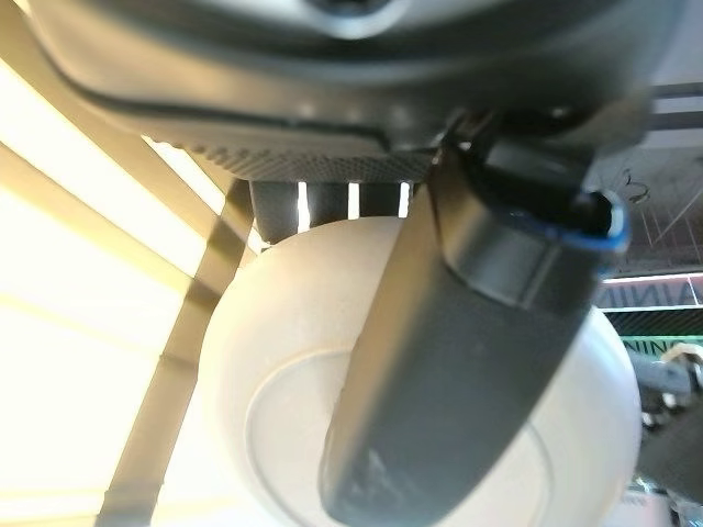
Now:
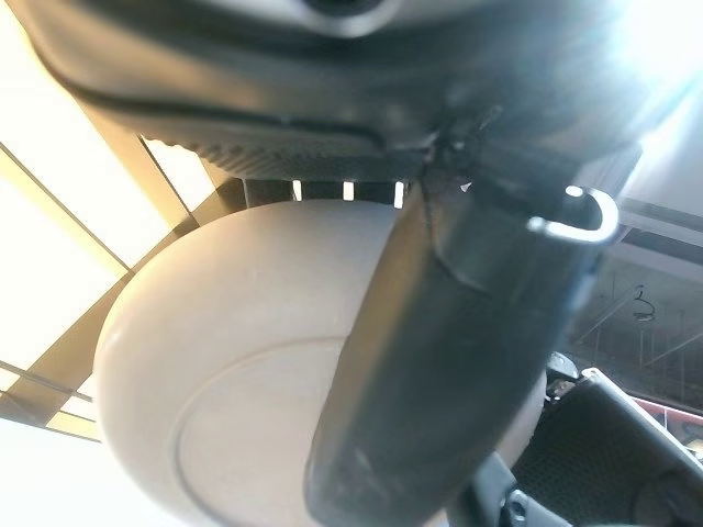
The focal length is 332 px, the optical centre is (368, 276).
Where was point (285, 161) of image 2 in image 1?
on the gripper
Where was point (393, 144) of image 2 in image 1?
on the gripper
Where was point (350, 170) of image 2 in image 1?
on the gripper
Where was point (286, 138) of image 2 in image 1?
on the gripper
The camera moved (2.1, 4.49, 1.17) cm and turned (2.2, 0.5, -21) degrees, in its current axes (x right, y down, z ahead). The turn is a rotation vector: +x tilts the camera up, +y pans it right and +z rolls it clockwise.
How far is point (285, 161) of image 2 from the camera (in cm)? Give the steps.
Match in image 1: it moves with the camera, so can't triangulate
Estimated depth: about 7.7 cm
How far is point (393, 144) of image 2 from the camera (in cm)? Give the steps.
Match in image 1: it moves with the camera, so can't triangulate
Estimated depth: about 6.5 cm
